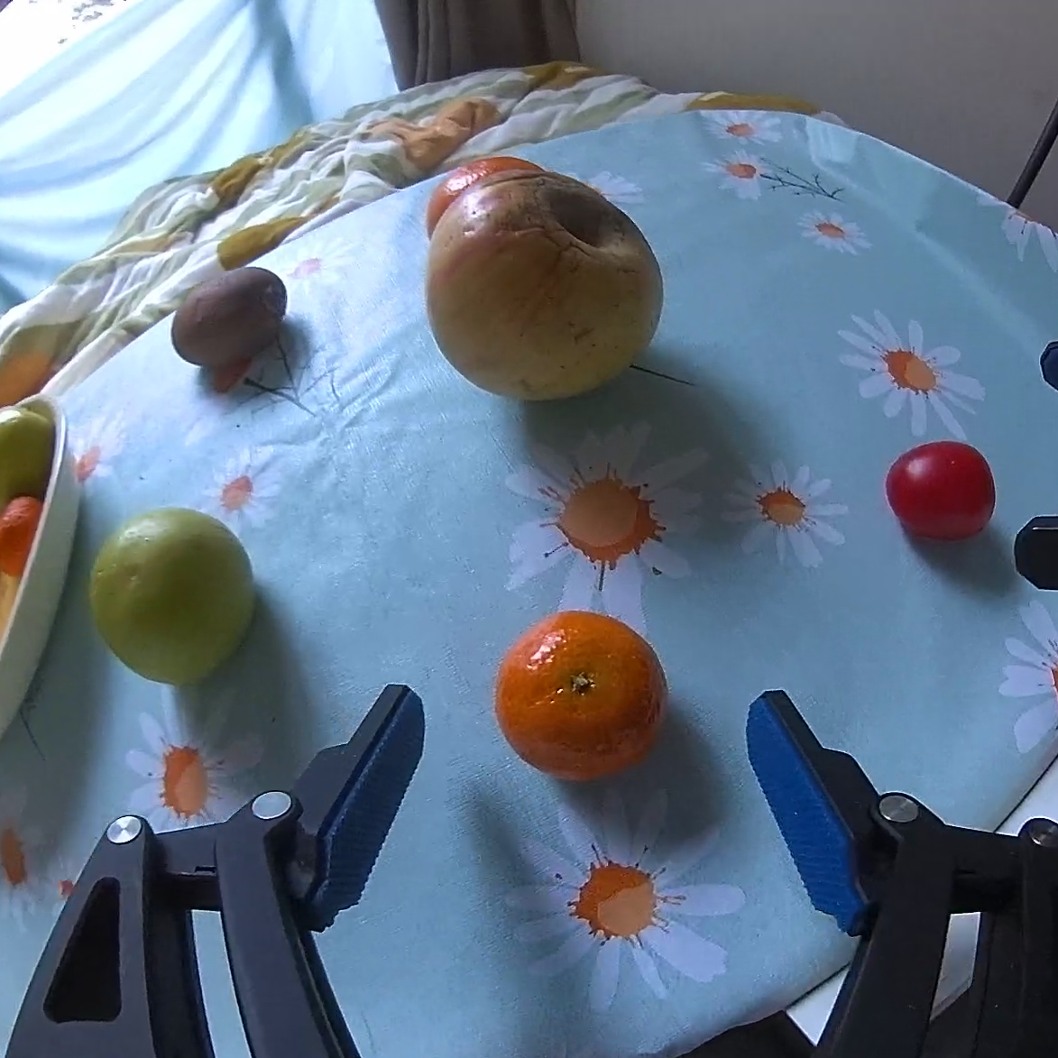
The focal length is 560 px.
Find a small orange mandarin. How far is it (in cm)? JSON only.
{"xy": [579, 685], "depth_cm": 10.4}
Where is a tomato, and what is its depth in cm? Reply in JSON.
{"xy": [940, 486], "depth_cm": 13.0}
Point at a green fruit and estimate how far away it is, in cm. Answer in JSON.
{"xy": [173, 588], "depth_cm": 11.1}
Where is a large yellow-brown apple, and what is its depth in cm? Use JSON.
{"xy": [544, 282], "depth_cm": 12.2}
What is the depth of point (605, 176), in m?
0.25
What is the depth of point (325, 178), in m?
0.65
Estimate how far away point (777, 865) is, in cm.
11.0
